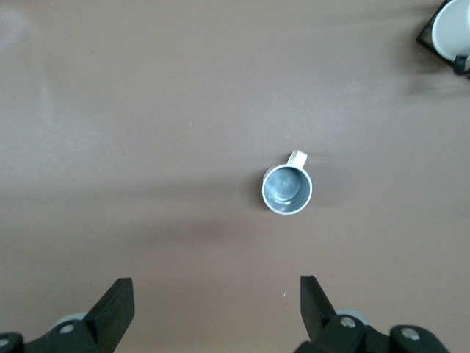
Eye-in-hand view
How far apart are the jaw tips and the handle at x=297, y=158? Measured at the fingertips, my distance to the handle at x=297, y=158 is 401 mm.
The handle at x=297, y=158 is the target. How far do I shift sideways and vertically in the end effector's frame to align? The in-plane displacement from the gripper axis to the handle at x=297, y=158 amounts to 128 mm right and 52 mm up.
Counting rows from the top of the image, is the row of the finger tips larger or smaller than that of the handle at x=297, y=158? The row number is larger for the finger tips.
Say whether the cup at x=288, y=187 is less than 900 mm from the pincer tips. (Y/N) Y
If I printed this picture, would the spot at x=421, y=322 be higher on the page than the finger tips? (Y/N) N.
